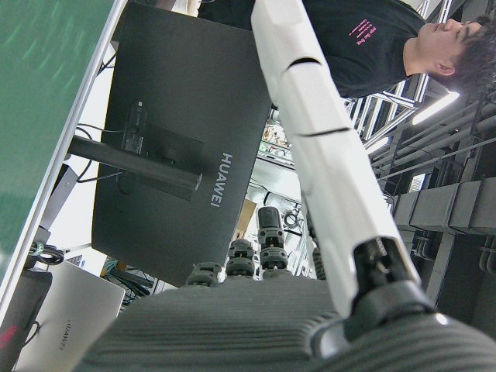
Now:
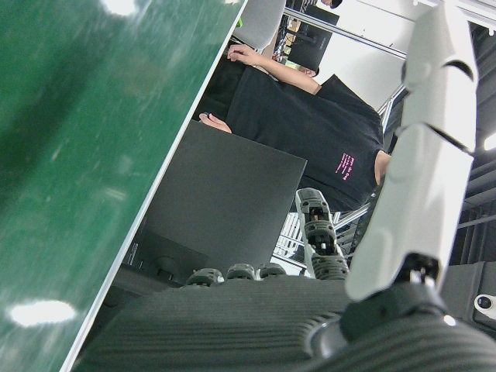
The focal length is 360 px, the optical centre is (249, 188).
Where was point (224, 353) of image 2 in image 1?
on the gripper
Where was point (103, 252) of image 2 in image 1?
[57, 81]
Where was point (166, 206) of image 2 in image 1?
[162, 100]
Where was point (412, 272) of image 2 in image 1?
on the gripper
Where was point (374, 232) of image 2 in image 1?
on the gripper
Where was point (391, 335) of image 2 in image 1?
on the gripper
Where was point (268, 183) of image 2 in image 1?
[252, 67]
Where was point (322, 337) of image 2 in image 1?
on the gripper
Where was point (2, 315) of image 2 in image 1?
out of view
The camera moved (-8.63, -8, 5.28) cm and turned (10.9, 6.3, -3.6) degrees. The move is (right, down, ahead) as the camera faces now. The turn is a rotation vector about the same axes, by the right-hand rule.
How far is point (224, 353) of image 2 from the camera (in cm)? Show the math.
Match in image 1: it moves with the camera, so can't triangulate
Estimated depth ≈ 7.2 cm
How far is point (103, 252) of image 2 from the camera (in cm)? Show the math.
Match in image 1: (57, 81)
Lens distortion: small
Without the rotation = (57, 81) rotated by (-10.9, -6.3, 3.6) degrees = (18, 135)
Parallax in y = 135 - 252 = -117 px
Pixels from centre = 135 - 188 = -53 px
Depth = (focal length · move down - pixels from centre · move ahead) / parallax = (360 · (-8) - (-53) · 5.28) / (-117) = (-2880 - (-279.84)) / (-117) = -2600.16 / (-117) = 22.2 cm
